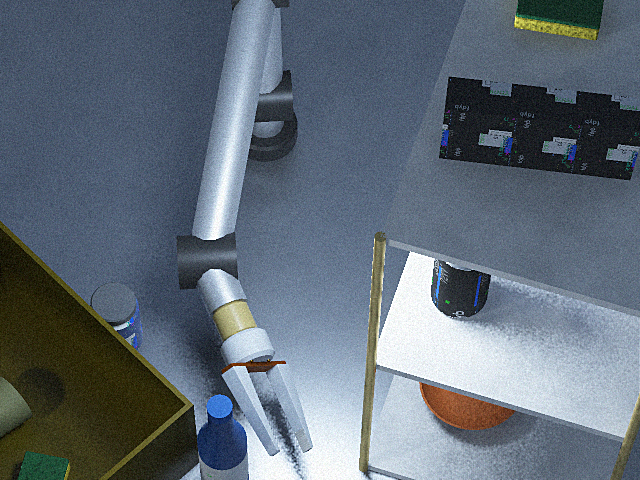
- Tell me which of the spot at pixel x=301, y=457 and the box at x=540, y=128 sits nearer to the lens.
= box at x=540, y=128
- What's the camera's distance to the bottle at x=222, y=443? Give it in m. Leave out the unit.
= 2.36
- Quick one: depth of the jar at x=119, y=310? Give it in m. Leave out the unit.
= 2.52
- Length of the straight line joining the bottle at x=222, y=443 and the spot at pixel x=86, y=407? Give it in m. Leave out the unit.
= 0.28
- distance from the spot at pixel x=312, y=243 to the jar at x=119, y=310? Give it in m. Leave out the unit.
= 0.31
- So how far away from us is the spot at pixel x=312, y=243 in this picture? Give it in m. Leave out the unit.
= 2.69
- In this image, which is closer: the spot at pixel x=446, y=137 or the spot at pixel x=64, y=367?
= spot at pixel x=446, y=137
